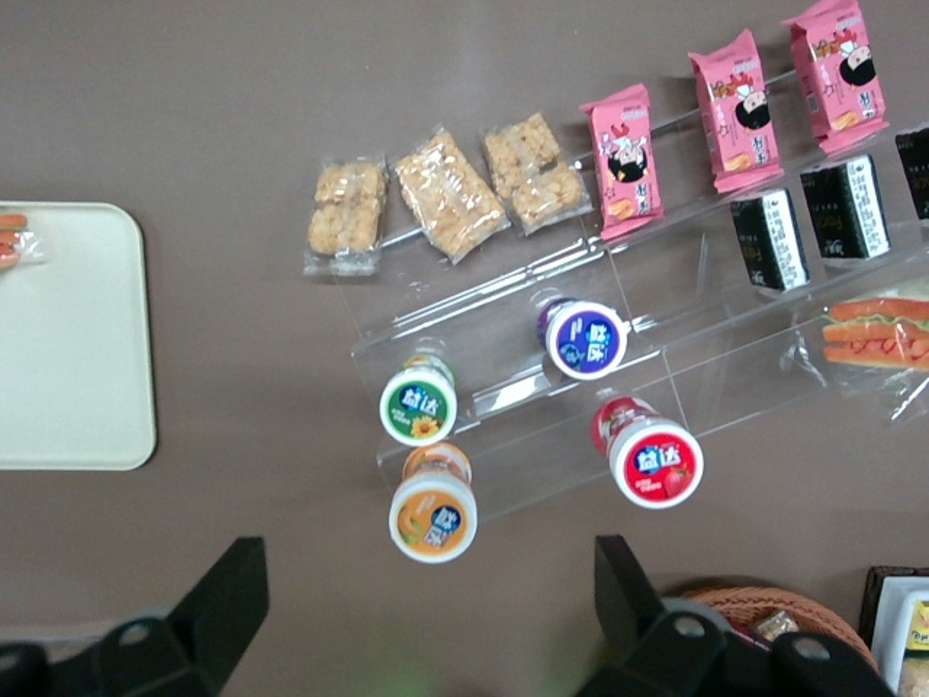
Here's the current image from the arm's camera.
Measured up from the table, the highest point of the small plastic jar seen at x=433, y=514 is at 9 inches.
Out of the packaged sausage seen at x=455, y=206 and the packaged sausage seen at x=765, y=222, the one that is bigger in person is the packaged sausage seen at x=455, y=206.
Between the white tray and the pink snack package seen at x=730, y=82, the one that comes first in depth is the pink snack package.
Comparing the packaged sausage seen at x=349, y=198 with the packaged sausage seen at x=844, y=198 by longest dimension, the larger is the packaged sausage seen at x=349, y=198.
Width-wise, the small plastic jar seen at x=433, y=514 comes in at 2 inches.
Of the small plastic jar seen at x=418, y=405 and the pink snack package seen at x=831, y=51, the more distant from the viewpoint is the pink snack package.
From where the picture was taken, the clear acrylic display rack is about 22 inches away.
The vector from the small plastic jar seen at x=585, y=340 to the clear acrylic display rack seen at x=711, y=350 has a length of 9 inches.
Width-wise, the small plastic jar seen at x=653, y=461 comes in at 2 inches.
